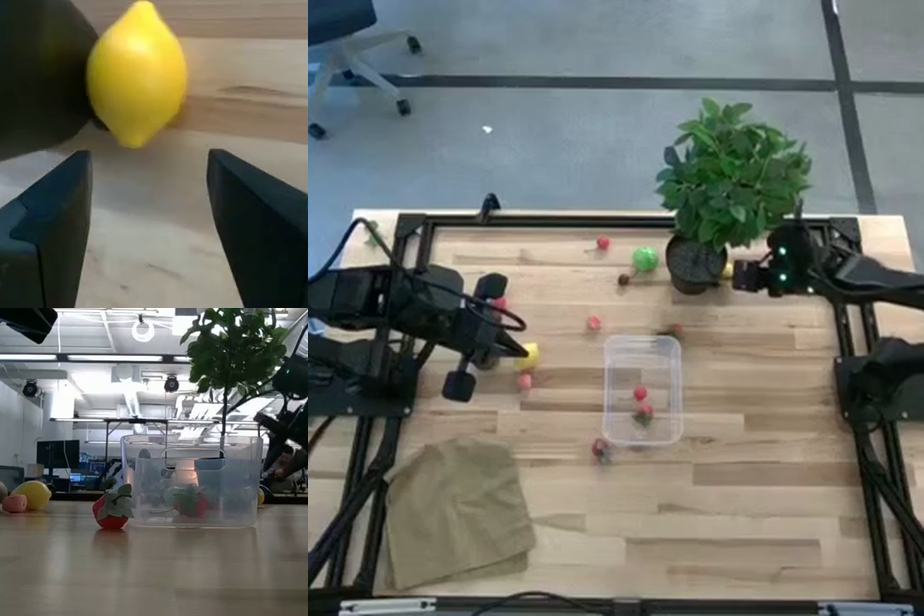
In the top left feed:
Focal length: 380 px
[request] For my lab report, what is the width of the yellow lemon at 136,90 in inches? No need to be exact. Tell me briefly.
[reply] Approximately 2 inches.
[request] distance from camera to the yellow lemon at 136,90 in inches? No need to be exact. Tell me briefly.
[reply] About 6 inches from the camera.
